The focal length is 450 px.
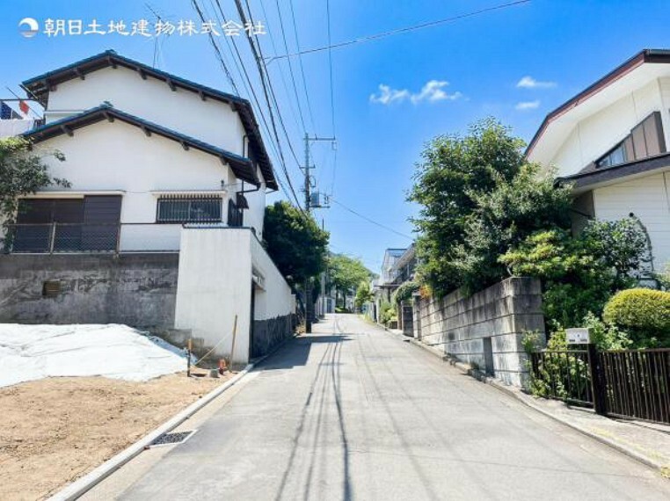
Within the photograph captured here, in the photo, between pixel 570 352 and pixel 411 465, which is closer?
pixel 411 465

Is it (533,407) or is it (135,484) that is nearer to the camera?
(135,484)

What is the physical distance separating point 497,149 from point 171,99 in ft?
44.1

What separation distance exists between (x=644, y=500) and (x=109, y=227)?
15292mm

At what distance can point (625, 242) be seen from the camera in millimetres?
10023

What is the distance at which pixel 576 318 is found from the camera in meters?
9.12

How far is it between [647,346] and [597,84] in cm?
903

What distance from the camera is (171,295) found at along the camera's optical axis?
13156mm

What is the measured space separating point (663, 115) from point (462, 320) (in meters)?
8.00

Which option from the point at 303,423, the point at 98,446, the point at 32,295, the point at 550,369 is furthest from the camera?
the point at 32,295

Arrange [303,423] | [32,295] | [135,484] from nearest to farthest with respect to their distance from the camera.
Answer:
[135,484] < [303,423] < [32,295]

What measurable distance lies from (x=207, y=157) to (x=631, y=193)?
13187mm

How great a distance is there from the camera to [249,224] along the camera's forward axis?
1973 cm

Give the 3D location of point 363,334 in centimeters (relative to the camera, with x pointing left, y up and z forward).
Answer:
(-165, -484, 2591)

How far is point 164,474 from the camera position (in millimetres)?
4945

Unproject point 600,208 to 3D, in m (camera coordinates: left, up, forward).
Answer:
(-6.66, 1.05, 11.27)

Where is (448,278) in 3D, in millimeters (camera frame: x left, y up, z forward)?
(-3607, -877, 14250)

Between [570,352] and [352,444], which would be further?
[570,352]

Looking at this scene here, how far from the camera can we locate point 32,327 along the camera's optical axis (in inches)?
467

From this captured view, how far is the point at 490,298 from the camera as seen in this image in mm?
10750

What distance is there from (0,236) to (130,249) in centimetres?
416

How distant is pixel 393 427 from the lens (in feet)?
22.4

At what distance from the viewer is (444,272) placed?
45.8ft
